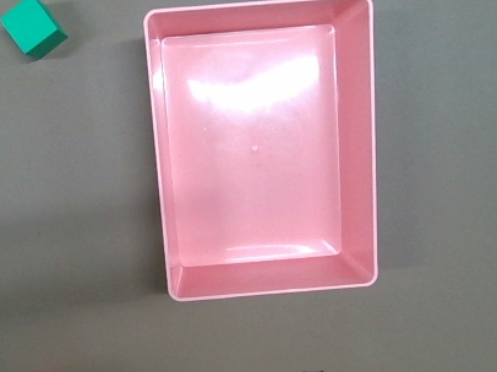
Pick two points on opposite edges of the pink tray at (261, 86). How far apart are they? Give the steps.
Actual size: about 33.4 cm
Edge pixels: (257, 3), (279, 292)
Size in the image = sqrt((279 - 257)^2 + (292 - 3)^2) = 290 px
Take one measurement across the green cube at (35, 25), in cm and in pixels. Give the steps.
Actual size: about 5.3 cm
Edge pixels: (15, 42), (50, 14)
Size in the image = sqrt((50 - 15)^2 + (42 - 14)^2) = 45 px
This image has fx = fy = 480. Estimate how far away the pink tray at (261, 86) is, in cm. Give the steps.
Depth = focal length * actual size / size in the image = 480 * 33.4 / 290 = 55.3 cm
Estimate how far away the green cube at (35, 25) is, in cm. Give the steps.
Depth = focal length * actual size / size in the image = 480 * 5.3 / 45 = 56.5 cm
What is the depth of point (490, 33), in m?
0.588
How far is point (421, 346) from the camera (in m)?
0.674
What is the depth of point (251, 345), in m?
0.675
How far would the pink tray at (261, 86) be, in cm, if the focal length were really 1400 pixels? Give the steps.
Depth = focal length * actual size / size in the image = 1400 * 33.4 / 290 = 161.2 cm
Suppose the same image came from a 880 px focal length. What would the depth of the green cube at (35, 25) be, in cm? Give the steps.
Depth = focal length * actual size / size in the image = 880 * 5.3 / 45 = 103.6 cm
